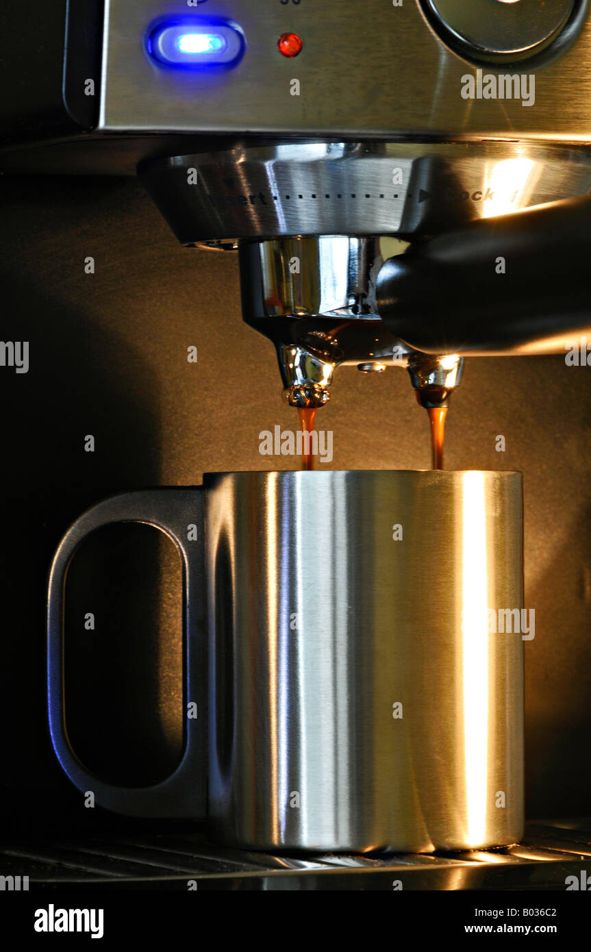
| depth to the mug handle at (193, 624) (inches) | 17.3 |
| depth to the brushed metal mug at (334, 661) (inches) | 16.2 |
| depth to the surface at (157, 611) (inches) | 18.7 |
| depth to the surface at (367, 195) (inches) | 16.1 |
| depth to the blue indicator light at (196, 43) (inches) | 15.4 |
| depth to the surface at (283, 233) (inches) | 16.4 |
